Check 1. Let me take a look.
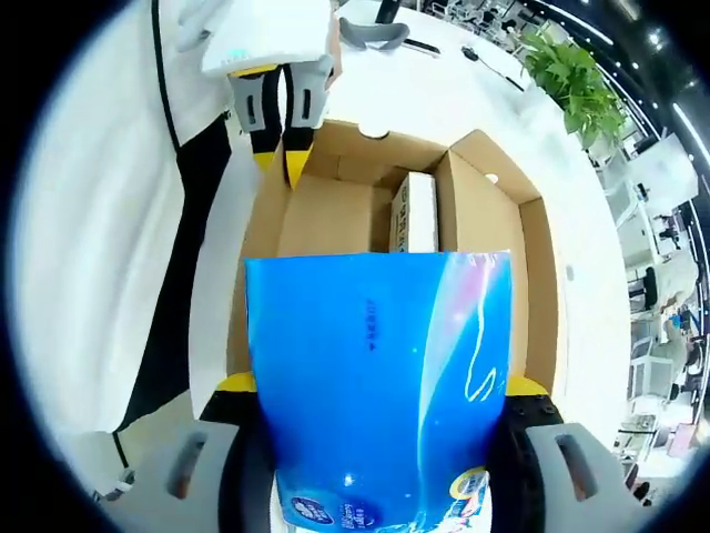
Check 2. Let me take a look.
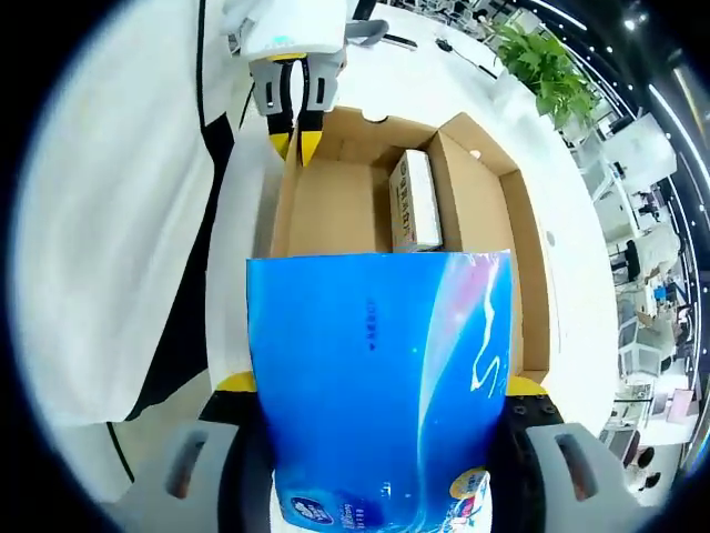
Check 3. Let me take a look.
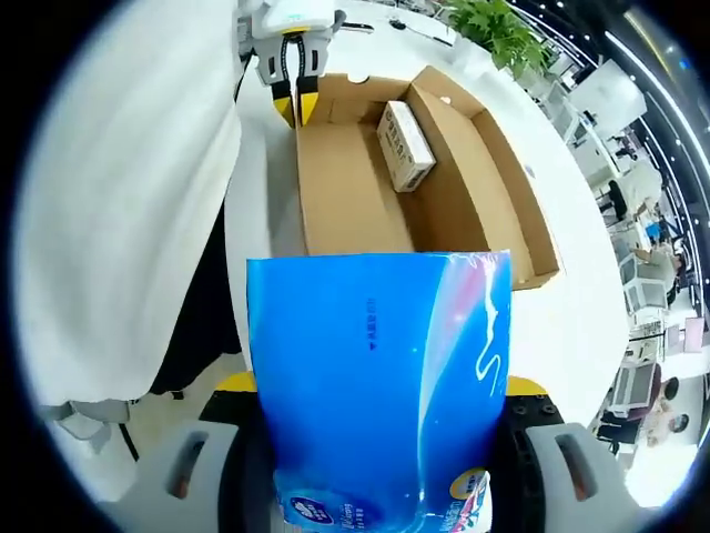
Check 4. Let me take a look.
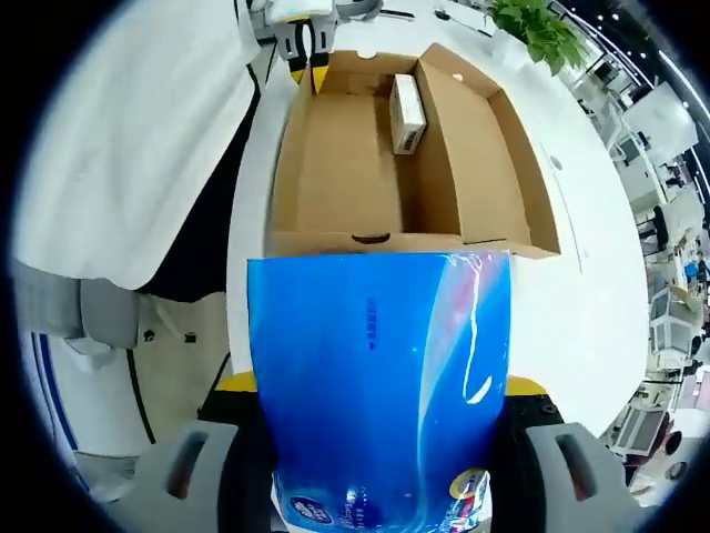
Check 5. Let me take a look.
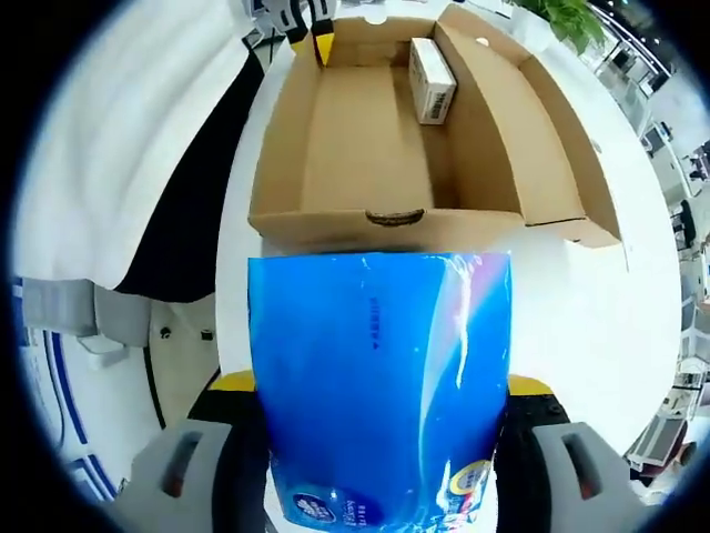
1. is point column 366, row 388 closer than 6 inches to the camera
yes
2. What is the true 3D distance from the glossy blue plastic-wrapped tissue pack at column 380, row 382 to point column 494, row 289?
1.8 inches
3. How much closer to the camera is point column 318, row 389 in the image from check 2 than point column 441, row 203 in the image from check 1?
5.4 inches
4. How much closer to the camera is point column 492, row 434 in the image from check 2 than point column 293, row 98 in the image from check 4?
9.0 inches
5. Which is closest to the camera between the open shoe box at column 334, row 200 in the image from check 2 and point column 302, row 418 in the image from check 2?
point column 302, row 418 in the image from check 2
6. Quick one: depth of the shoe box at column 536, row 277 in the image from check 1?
9.4 inches
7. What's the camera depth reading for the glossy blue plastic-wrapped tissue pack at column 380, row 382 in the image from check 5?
2.5 inches
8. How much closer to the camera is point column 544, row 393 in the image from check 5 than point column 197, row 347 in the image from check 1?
4.5 inches
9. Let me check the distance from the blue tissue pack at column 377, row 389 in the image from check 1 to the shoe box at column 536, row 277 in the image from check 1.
10.5 inches
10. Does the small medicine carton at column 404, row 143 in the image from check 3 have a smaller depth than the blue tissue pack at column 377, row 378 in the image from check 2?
no
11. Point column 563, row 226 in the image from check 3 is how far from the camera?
16.7 inches
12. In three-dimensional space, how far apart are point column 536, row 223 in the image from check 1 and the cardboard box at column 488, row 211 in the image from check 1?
3.9 inches
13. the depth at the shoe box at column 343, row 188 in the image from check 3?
10.5 inches
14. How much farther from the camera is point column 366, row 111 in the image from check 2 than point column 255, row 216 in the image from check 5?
8.6 inches
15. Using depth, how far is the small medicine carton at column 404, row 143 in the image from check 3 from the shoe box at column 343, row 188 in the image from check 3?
3.6 inches
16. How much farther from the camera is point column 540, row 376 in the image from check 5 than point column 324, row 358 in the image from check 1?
4.6 inches
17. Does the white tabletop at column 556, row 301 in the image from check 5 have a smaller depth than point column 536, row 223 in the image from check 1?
yes
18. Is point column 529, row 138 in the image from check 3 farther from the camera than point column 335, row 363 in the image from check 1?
yes
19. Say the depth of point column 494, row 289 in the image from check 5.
2.7 inches
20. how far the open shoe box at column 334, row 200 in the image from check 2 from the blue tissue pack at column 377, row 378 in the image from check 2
9.3 inches
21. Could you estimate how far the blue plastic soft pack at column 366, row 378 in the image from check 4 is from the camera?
2.5 inches
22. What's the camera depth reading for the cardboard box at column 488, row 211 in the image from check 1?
8.5 inches
